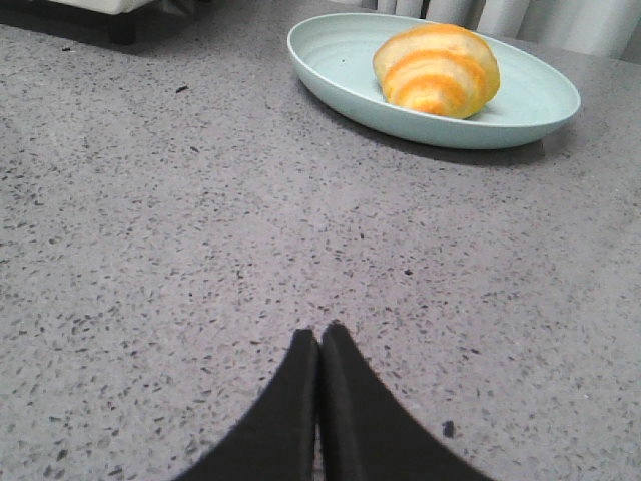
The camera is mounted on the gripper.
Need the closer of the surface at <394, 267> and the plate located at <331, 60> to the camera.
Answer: surface at <394, 267>
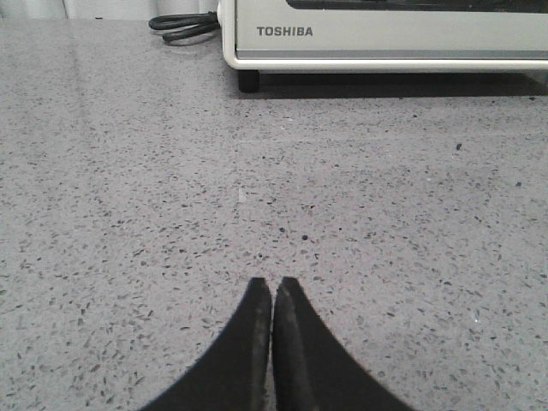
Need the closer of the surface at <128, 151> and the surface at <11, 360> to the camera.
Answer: surface at <11, 360>
